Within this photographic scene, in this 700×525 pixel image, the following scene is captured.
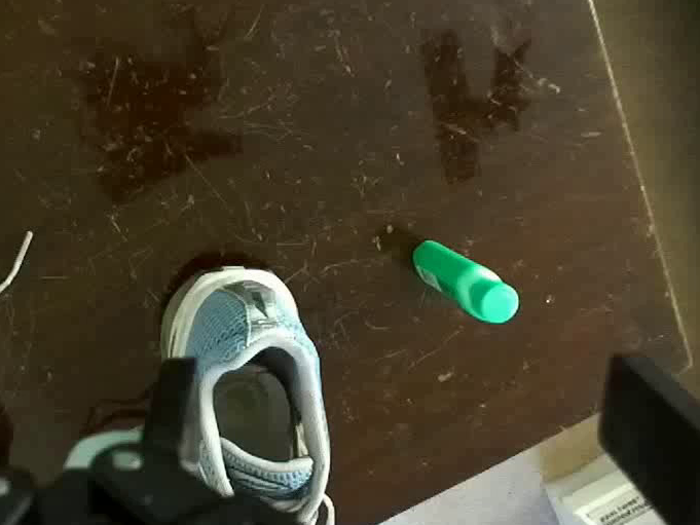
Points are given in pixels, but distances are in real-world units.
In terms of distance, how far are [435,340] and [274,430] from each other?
128 millimetres

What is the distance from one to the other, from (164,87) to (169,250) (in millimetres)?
99

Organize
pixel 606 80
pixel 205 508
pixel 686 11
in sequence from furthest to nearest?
pixel 686 11 → pixel 606 80 → pixel 205 508

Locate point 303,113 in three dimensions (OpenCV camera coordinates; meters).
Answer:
(-0.030, -0.092, 0.469)

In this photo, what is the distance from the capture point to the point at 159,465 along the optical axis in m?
0.11

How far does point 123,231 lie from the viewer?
1.498 ft

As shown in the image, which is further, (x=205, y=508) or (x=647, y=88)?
(x=647, y=88)

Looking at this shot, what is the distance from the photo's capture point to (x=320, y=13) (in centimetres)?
45.8

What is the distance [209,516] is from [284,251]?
398mm

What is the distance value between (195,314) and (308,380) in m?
0.09

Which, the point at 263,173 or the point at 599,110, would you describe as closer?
the point at 263,173

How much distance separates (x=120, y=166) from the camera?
44.8 centimetres

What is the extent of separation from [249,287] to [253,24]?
15.7 centimetres

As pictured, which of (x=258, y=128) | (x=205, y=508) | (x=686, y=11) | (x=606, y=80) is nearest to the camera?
(x=205, y=508)

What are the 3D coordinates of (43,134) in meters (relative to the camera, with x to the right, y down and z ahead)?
(-0.181, -0.076, 0.432)

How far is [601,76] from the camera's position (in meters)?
0.52

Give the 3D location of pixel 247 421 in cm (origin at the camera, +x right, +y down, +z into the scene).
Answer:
(-6.8, 10.4, 48.6)

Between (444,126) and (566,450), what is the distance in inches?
41.82

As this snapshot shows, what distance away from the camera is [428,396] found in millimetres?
538

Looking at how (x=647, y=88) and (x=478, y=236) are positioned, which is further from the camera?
(x=647, y=88)

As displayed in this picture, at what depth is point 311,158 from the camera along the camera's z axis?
0.48 meters

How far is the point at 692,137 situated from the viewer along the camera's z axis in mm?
1260

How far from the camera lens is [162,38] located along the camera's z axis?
43.7 centimetres
